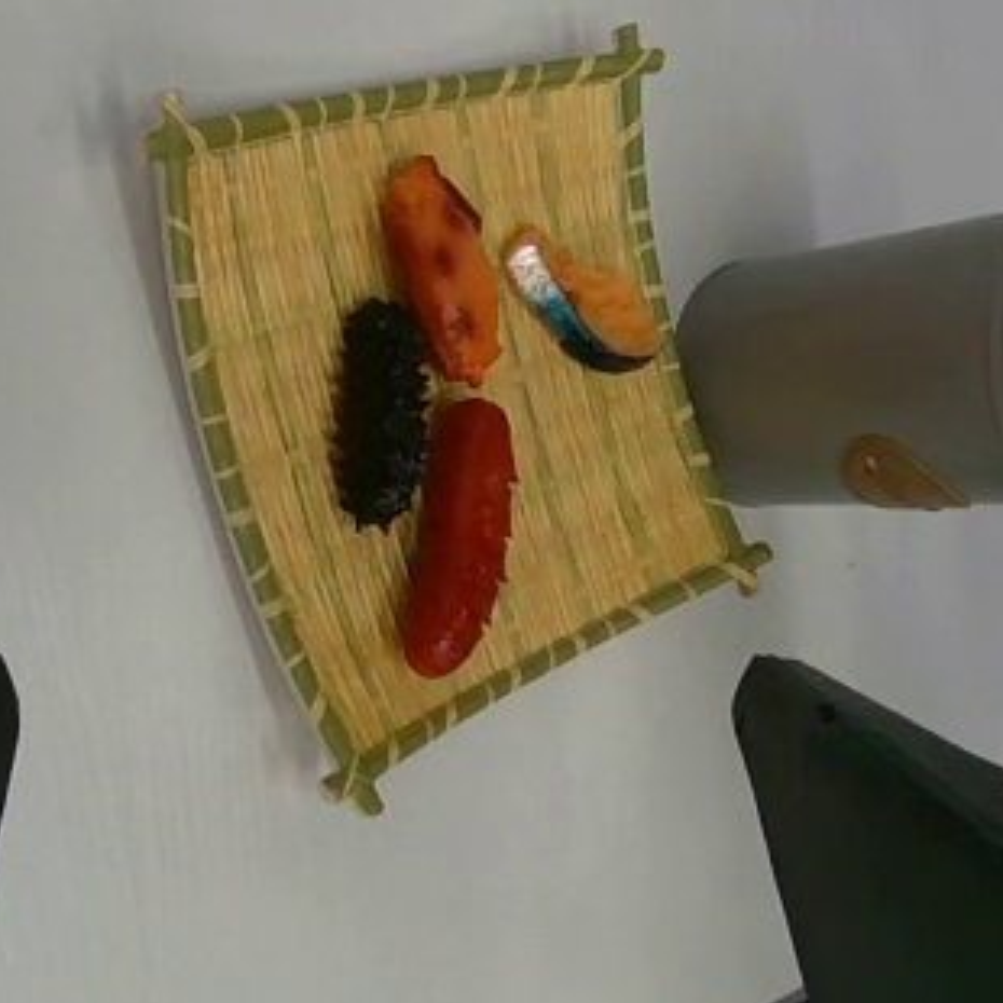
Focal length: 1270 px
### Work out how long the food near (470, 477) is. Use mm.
93 mm.

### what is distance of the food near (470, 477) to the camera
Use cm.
41.8 cm.

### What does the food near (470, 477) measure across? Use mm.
29 mm.

